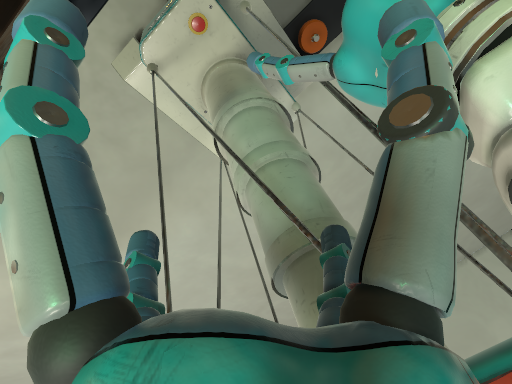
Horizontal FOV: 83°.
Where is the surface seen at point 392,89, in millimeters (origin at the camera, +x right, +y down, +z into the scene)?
(33, -25, 70)

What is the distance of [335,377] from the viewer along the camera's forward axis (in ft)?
0.111

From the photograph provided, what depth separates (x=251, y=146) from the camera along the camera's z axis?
0.472 m

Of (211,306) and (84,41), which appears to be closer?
(84,41)

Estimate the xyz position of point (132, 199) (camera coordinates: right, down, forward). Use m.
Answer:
(-0.536, 0.033, 1.256)

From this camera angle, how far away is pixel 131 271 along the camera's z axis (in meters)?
0.129

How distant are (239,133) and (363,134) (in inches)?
40.84

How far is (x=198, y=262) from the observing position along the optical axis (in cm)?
163.9

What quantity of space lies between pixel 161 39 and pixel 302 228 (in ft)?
2.205

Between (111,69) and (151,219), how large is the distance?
674 millimetres

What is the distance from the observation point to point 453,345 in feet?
7.791

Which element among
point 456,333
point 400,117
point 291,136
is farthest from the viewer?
point 456,333

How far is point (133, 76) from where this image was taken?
0.842m

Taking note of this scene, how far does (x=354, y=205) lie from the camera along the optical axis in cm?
170.4

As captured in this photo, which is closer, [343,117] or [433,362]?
[433,362]

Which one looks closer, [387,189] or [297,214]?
[387,189]

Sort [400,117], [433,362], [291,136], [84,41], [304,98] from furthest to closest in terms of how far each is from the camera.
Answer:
[304,98] > [291,136] > [84,41] > [400,117] > [433,362]

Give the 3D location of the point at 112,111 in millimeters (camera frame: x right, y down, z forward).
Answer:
(-500, -281, 1008)

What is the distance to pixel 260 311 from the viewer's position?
2.194 meters

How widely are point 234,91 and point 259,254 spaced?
1.282m

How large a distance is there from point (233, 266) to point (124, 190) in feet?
2.684

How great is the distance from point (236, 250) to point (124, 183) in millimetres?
738

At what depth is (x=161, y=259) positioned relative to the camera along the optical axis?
1541 millimetres
